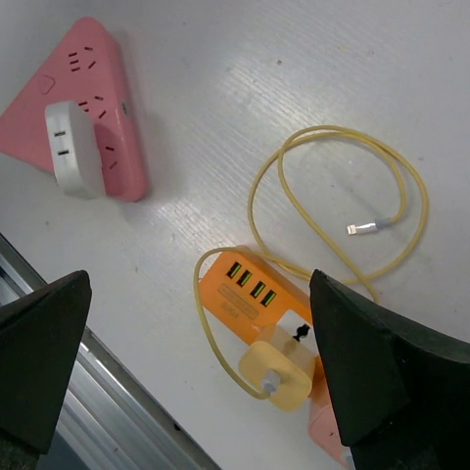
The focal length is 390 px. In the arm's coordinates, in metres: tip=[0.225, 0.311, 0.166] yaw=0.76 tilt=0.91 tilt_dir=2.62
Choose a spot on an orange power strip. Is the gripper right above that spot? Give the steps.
Orange power strip: pixel (248, 294)
Where the gripper would land: (278, 253)
Gap right in the picture ≈ -0.016 m
Gap up in the picture ≈ -0.028 m
Picture right, in the arm's axes = (cos(yaw), sin(yaw)) = (cos(0.76), sin(0.76)) = (0.725, 0.689)
Picture up, in the arm's axes = (-sin(yaw), cos(yaw)) = (-0.689, 0.725)
Move = gap right × picture right + gap up × picture up = -0.016 × (0.725, 0.689) + (-0.028) × (-0.689, 0.725) = (0.008, -0.031) m
New position = tip + move = (0.225, 0.311) + (0.008, -0.031) = (0.233, 0.280) m
Length of the move = √(0.008² + (-0.031)²) = 0.032 m
Lined up (within 0.02 m)? 0.032 ≥ 0.02, so no
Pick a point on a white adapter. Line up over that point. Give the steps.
White adapter: pixel (73, 147)
Where the gripper would land: (278, 253)
Gap right in the picture ≈ -0.115 m
Gap up in the picture ≈ 0.072 m
Picture right, in the arm's axes = (cos(yaw), sin(yaw)) = (cos(0.76), sin(0.76)) = (0.725, 0.689)
Picture up, in the arm's axes = (-sin(yaw), cos(yaw)) = (-0.689, 0.725)
Move = gap right × picture right + gap up × picture up = -0.115 × (0.725, 0.689) + 0.072 × (-0.689, 0.725) = (-0.133, -0.027) m
New position = tip + move = (0.225, 0.311) + (-0.133, -0.027) = (0.092, 0.284) m
Length of the move = √((-0.133)² + (-0.027)²) = 0.136 m
Lined up to begin with (within 0.02 m)? 0.136 ≥ 0.02, so no
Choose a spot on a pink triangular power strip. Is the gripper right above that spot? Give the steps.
Pink triangular power strip: pixel (86, 69)
Where the gripper would land: (278, 253)
Gap right in the picture ≈ -0.148 m
Gap up in the picture ≈ 0.148 m
Picture right, in the arm's axes = (cos(yaw), sin(yaw)) = (cos(0.76), sin(0.76)) = (0.725, 0.689)
Picture up, in the arm's axes = (-sin(yaw), cos(yaw)) = (-0.689, 0.725)
Move = gap right × picture right + gap up × picture up = -0.148 × (0.725, 0.689) + 0.148 × (-0.689, 0.725) = (-0.209, 0.005) m
New position = tip + move = (0.225, 0.311) + (-0.209, 0.005) = (0.016, 0.316) m
Length of the move = √((-0.209)² + 0.005²) = 0.209 m
Lined up (within 0.02 m)? 0.209 ≥ 0.02, so no
